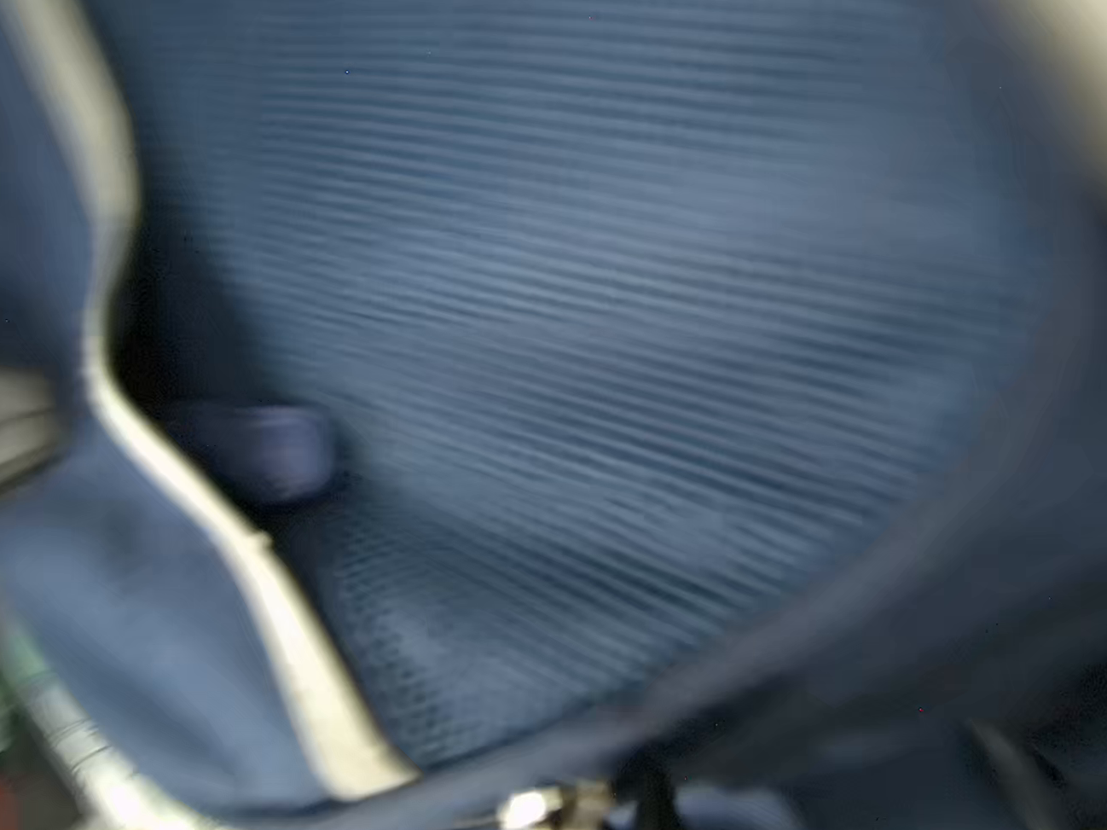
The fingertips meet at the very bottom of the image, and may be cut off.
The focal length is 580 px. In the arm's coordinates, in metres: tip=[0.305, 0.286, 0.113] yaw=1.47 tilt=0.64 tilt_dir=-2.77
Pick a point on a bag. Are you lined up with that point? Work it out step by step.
Bag: pixel (732, 200)
Spot straight below the gripper: (609, 807)
Error right in the image ~ 0.027 m
Error up in the image ~ 0.070 m
Image right, in the arm's axes = (cos(yaw), sin(yaw)) = (cos(1.47), sin(1.47)) = (0.101, 0.995)
Image up, in the arm's axes = (-sin(yaw), cos(yaw)) = (-0.995, 0.101)
Move = error right * image right + error up * image up = 0.027 * (0.101, 0.995) + 0.070 * (-0.995, 0.101) = (-0.067, 0.034) m
New position = tip + move = (0.305, 0.286) + (-0.067, 0.034) = (0.238, 0.320) m
Distance to move = sqrt((-0.067)**2 + 0.034**2) = 0.075 m
Lined up (within 0.02 m)? 0.075 >= 0.02, so no
